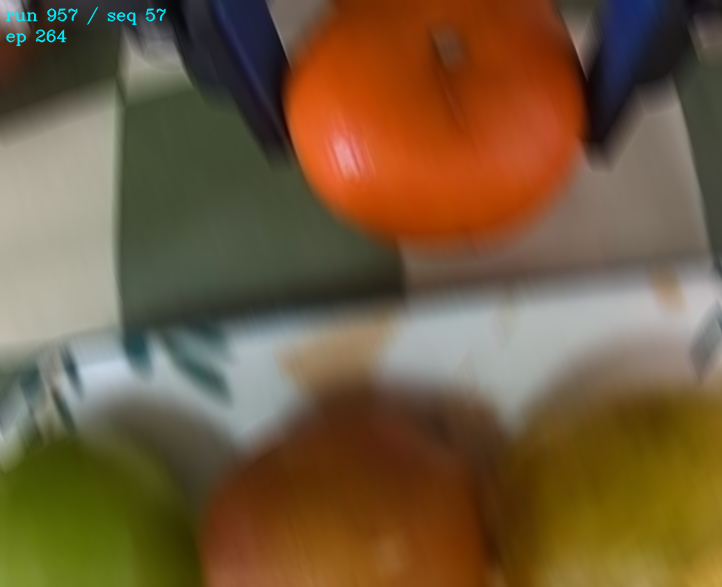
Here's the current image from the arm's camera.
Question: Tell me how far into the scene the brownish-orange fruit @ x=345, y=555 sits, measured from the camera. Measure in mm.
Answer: about 75 millimeters

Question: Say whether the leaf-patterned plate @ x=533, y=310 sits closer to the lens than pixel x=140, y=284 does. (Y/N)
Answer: Y

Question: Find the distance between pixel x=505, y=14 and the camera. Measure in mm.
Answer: about 86 millimeters

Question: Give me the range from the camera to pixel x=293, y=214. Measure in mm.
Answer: about 137 millimeters

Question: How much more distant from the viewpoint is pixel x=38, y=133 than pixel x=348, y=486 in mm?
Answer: about 70 millimeters

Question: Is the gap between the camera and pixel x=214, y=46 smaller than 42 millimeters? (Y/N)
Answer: N

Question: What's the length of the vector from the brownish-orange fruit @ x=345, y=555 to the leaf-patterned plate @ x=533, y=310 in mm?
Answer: about 59 millimeters

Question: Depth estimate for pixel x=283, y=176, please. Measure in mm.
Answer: about 138 millimeters

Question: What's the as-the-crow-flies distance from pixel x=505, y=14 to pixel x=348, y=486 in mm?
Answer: about 84 millimeters

